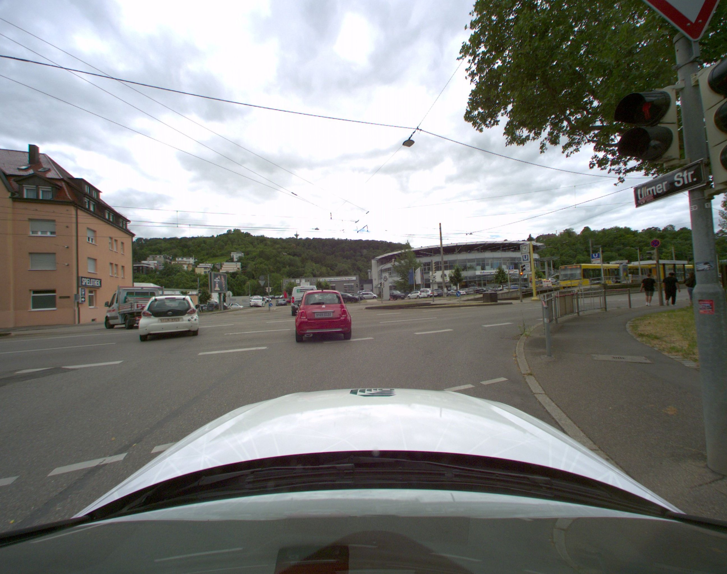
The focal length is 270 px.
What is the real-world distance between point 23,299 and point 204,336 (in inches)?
1192

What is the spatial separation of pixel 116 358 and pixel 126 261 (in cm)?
4201

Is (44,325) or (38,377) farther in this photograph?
(44,325)

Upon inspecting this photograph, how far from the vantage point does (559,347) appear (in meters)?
6.03

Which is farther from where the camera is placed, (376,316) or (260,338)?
(376,316)

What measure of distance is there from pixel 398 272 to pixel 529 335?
6390 cm

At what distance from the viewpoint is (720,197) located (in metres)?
2.07

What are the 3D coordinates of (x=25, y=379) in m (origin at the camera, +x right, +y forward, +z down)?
(-6.30, 4.99, 1.71)

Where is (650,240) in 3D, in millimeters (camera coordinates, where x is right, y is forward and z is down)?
(15496, 14949, -2414)

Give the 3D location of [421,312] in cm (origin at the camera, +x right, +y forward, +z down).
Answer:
(309, 1603, 156)

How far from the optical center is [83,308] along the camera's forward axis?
2784 cm

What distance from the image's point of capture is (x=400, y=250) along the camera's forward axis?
70.2 m

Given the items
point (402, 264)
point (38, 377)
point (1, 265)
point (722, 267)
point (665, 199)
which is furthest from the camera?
point (402, 264)

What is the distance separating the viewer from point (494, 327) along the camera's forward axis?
31.8 feet

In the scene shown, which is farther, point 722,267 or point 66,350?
point 722,267

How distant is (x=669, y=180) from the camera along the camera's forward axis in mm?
2220

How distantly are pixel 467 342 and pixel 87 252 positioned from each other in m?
39.4

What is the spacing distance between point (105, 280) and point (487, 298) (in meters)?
41.8

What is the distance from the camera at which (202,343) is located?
8.13 m

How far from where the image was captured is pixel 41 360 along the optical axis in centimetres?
645

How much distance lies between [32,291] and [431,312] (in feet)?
119

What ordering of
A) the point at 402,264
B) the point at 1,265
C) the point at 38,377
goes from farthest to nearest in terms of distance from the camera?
the point at 402,264, the point at 1,265, the point at 38,377

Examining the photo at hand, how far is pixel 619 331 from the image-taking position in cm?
710
